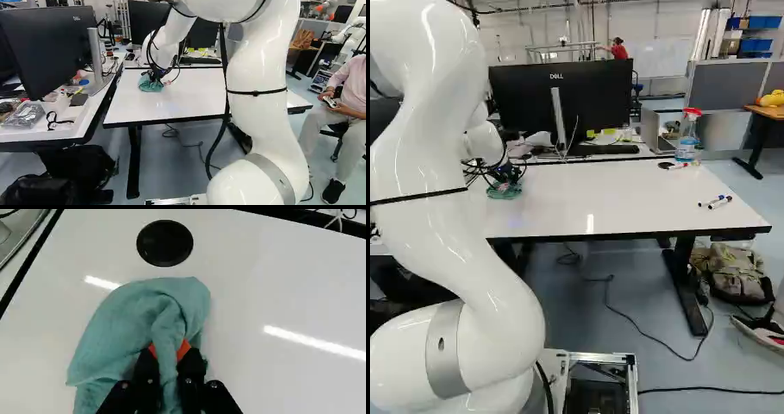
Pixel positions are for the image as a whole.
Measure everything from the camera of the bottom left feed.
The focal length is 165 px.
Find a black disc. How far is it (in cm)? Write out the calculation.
Location: (165, 243)
Edge pixels: (135, 243), (193, 243)
Span in pixels = 193 − 135 = 58 px
Actual span ≈ 9.0 cm
Distance from the camera = focal length × actual span ÷ span in pixels = 165 × 9.0 ÷ 58 = 25.6 cm
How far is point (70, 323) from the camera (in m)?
0.223
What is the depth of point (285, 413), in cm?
18.8
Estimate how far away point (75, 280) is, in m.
0.242
